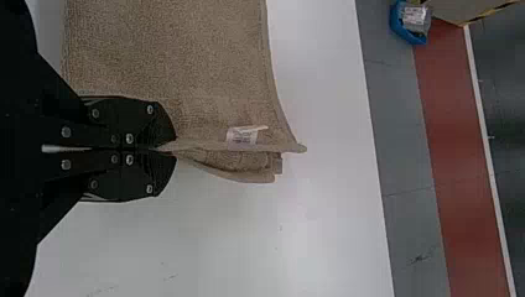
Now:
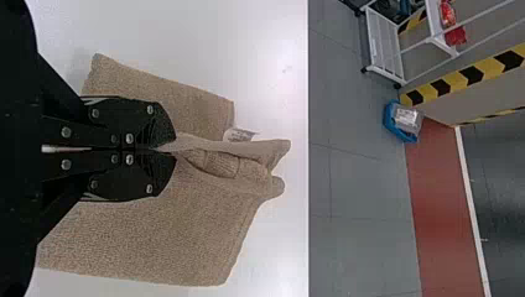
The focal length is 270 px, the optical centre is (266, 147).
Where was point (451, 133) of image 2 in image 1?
[460, 32]
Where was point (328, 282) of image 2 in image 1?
hidden
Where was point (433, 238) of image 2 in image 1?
[444, 138]
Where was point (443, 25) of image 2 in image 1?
out of view
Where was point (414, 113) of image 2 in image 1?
[422, 9]
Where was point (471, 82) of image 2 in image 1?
out of view
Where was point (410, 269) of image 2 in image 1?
[423, 168]
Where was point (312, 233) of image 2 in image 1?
hidden
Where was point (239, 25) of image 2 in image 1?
out of view
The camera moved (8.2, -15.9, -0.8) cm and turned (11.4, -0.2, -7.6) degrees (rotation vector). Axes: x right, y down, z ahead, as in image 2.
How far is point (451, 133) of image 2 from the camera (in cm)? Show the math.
In image 1: (460, 32)
Lens distortion: small
Corrected for the turn = (460, 32) rotated by (-11.4, 0.2, 7.6) degrees = (461, 116)
Shift in y = 116 − 133 = -17 px
Pixels from centre = 116 − 147 = -31 px
Depth = (focal length × move down − pixels from centre × move ahead) / shift = (270 × (-15.9) − (-31) × (-0.8)) / (-17) = (-4293 − 24.8) / (-17) = -4317.8 / (-17) = 254.0 cm
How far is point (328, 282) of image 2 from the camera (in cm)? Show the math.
In image 1: hidden, so can't triangulate
Depth by eye ≈ 136.1 cm
